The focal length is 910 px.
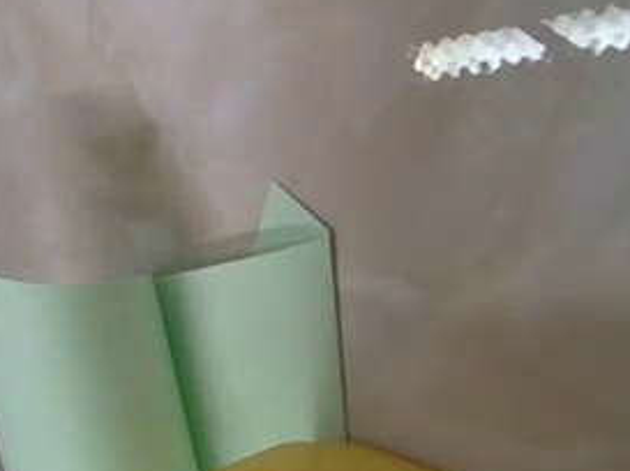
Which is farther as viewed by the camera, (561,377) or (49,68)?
(49,68)

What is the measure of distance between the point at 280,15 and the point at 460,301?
0.03 metres

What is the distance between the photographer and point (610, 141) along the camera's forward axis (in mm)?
62

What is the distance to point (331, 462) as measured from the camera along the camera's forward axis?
8.7cm

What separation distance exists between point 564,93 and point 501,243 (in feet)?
0.04

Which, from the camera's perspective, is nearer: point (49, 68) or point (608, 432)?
point (608, 432)

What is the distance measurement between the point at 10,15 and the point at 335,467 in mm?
68

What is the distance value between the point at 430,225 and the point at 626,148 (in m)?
0.02

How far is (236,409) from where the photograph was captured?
0.10 metres

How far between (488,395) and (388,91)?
2.7cm

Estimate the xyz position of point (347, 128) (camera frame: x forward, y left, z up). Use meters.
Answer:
(0.078, -0.003, 0.009)

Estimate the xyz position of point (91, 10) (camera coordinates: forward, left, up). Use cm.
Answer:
(9.9, 2.5, 2.5)

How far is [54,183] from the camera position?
118 millimetres

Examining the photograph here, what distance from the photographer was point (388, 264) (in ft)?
0.27

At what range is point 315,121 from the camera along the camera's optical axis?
8.1cm

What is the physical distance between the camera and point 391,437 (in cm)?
8.9

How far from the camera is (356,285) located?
8.5 cm

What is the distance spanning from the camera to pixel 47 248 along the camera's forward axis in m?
0.13

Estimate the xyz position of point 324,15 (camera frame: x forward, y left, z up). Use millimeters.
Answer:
(76, -1, 19)
